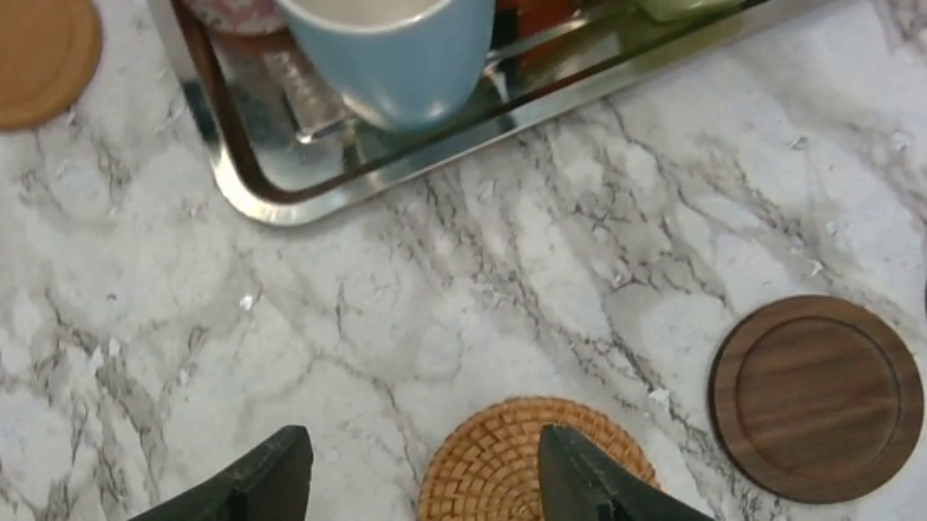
The dark wooden coaster @ 817,394 width?
Measured across, the dark wooden coaster @ 817,394 comes to 90 mm.
